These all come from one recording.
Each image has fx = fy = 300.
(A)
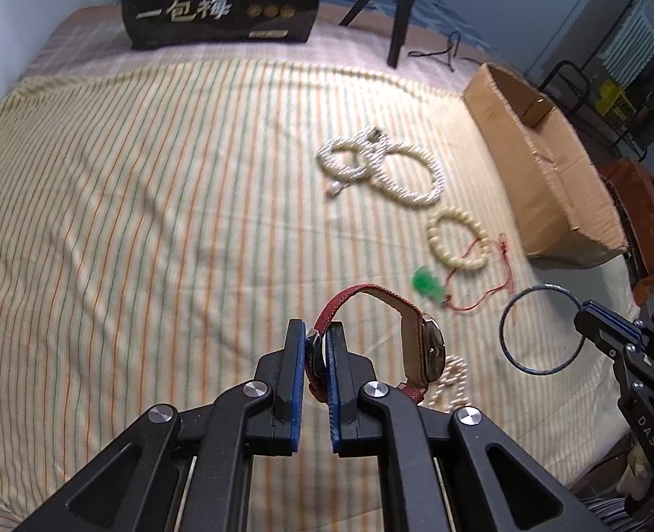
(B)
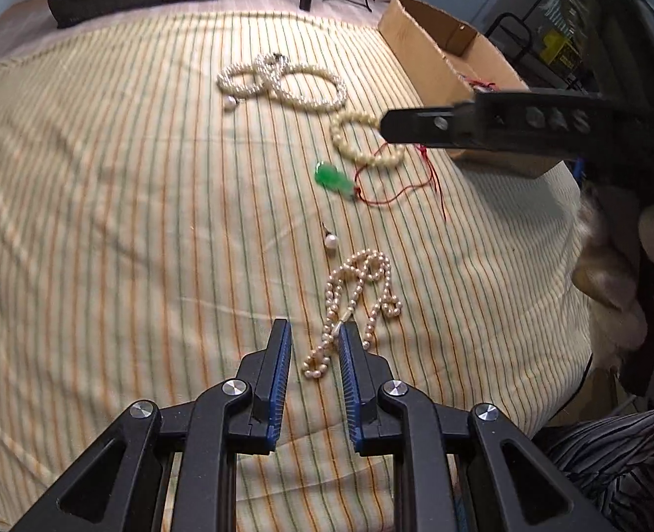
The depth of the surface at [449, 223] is 22.3 centimeters.
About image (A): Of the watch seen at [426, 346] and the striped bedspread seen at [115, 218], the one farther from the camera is the striped bedspread.
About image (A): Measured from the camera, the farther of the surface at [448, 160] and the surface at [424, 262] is the surface at [448, 160].
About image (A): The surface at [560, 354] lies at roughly 22.0 centimeters from the camera.
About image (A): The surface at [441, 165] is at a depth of 26.6 centimeters.
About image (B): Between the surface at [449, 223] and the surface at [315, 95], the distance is 15.1 centimeters.
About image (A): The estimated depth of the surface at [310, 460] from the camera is 14.9 centimeters.
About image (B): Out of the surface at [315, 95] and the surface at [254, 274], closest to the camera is the surface at [254, 274].
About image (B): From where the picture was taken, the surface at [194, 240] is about 15.7 centimeters away.
